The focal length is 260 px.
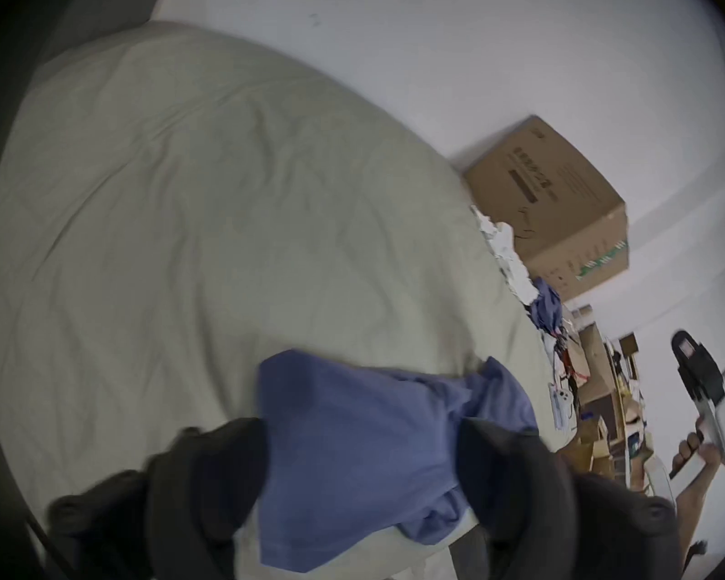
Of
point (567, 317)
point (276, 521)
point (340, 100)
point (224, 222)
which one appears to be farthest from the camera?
point (567, 317)

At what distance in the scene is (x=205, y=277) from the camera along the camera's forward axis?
0.585ft

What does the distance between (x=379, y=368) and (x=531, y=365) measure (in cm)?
53.3

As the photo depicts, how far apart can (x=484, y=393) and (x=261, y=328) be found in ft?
0.933

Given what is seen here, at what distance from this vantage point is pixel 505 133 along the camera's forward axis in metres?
0.922

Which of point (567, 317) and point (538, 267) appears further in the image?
point (567, 317)

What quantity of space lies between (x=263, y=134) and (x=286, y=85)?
28.3cm

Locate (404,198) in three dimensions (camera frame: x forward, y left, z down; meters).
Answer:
(0.482, -0.081, -0.180)

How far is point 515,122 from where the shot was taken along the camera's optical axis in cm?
86.6

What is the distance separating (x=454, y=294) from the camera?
0.420 metres

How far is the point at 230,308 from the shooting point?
18.1 centimetres

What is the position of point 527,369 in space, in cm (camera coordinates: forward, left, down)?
(51.8, -39.7, 18.6)

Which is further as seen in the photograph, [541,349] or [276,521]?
[541,349]

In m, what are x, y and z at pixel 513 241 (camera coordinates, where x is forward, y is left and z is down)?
(0.817, -0.539, -0.182)

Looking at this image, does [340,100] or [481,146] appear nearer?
[340,100]

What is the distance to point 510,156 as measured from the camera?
90.0 centimetres

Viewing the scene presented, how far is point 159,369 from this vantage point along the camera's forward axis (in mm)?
127

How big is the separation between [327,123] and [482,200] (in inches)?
30.79

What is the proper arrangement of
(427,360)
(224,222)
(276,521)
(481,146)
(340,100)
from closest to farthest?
(276,521), (224,222), (427,360), (340,100), (481,146)

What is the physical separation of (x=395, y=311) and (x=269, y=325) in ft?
0.509

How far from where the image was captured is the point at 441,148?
3.341 feet

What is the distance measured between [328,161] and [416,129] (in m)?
0.787

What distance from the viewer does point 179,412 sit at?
0.122m
